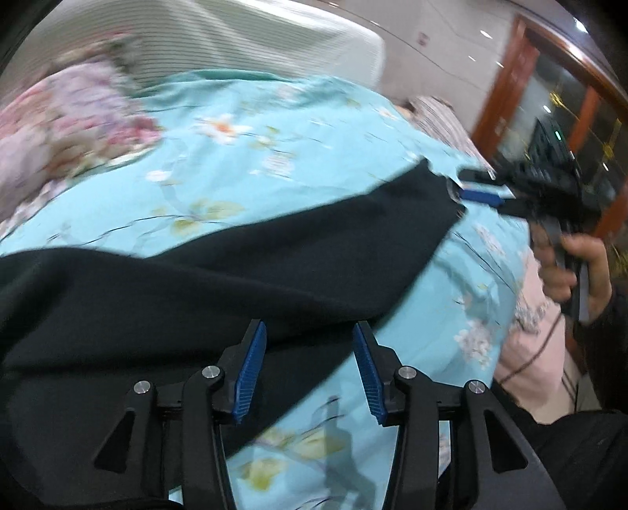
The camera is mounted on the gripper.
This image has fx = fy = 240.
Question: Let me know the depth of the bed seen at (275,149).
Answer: About 36.3 cm.

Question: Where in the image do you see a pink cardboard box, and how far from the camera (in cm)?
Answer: There isn't a pink cardboard box in this view.

